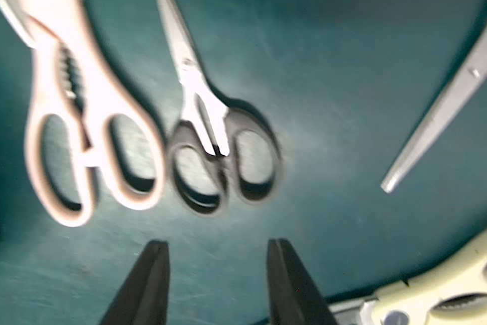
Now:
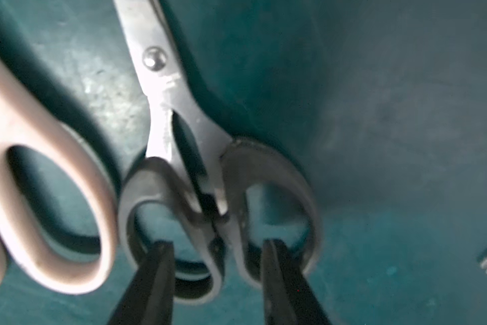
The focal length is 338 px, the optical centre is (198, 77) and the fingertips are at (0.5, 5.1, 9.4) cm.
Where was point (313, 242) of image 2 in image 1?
[279, 174]
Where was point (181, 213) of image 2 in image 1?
[201, 153]
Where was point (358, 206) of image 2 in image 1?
[302, 149]
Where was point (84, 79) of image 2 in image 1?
[150, 80]
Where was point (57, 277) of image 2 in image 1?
[130, 198]
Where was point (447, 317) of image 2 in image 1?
[371, 232]
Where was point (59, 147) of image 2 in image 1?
[140, 116]
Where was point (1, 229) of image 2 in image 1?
[100, 168]
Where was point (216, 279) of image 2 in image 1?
[223, 198]
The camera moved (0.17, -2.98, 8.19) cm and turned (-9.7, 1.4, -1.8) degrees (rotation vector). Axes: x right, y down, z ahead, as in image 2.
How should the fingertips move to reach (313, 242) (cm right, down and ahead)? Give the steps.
Match in image 1: (279, 174)
Lens distortion: small
Without the rotation = (279, 174) rotated by (9.7, -1.4, 1.8) degrees = (266, 116)
Parallax in y = 116 − 242 = -126 px
Pixels from centre = 116 − 77 = 39 px
Depth = (focal length × move down − pixels from centre × move ahead) ÷ parallax = (338 × (-2.98) − 39 × 8.19) ÷ (-126) = (-1007.24 − 319.41) ÷ (-126) = -1326.65 ÷ (-126) = 10.5 cm
Right of the camera ≈ 3.6 cm
Down from the camera ≈ 4.8 cm
Offset = (right, down, depth) − fingertips = (3.6, 4.8, 10.5) − (0.5, 5.1, 9.4) = (3.1, -0.3, 1.1) cm
Would closing now pinch that exact spot? maybe
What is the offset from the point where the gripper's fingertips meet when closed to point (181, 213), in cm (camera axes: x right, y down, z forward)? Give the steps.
Match in image 1: (201, 153)
Lens distortion: small
Without the rotation = (201, 153) rotated by (9.7, -1.4, 1.8) degrees = (191, 94)
Parallax in y = 94 − 213 = -119 px
Pixels from centre = 94 − 77 = 17 px
Depth = (focal length × move down − pixels from centre × move ahead) ÷ parallax = (338 × (-2.98) − 17 × 8.19) ÷ (-119) = (-1007.24 − 139.23) ÷ (-119) = -1146.47 ÷ (-119) = 9.6 cm
Right of the camera ≈ -0.5 cm
Down from the camera ≈ 3.6 cm
Offset = (right, down, depth) − fingertips = (-0.5, 3.6, 9.6) − (0.5, 5.1, 9.4) = (-1.0, -1.5, 0.2) cm
Would closing now pinch that exact spot? maybe
